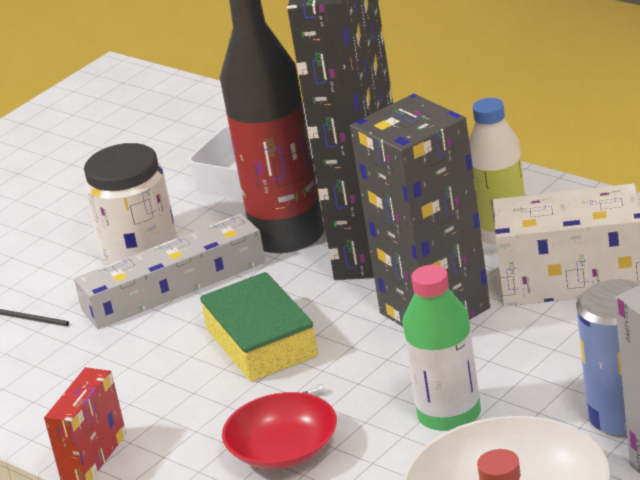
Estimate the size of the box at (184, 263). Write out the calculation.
Actual size ≈ 19.0 cm
Endpoints: (80, 305), (259, 235)
Size in the image = sqrt((259 - 80)^2 + (305 - 235)^2) = 192 px
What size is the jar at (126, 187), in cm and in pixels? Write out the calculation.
Actual size ≈ 11.1 cm
Endpoints: (116, 145), (141, 251)
Size in the image = sqrt((141 - 116)^2 + (251 - 145)^2) = 109 px
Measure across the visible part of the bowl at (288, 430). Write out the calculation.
Actual size ≈ 9.9 cm
Endpoints: (222, 430), (334, 430)
Size in the image = 334 - 222 = 112 px
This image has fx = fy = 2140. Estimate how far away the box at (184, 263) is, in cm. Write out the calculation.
Depth = focal length * actual size / size in the image = 2140 * 19.0 / 192 = 211.8 cm
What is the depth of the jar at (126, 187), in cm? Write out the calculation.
Depth = focal length * actual size / size in the image = 2140 * 11.1 / 109 = 217.9 cm
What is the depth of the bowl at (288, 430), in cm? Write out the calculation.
Depth = focal length * actual size / size in the image = 2140 * 9.9 / 112 = 189.2 cm
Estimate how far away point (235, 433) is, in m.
1.880
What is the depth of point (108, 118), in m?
2.462
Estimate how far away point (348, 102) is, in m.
1.987
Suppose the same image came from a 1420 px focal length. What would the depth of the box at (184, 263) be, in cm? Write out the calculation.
Depth = focal length * actual size / size in the image = 1420 * 19.0 / 192 = 140.5 cm
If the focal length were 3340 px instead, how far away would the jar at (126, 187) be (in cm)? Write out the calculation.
Depth = focal length * actual size / size in the image = 3340 * 11.1 / 109 = 340.1 cm
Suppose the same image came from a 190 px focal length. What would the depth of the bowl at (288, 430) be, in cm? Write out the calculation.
Depth = focal length * actual size / size in the image = 190 * 9.9 / 112 = 16.8 cm
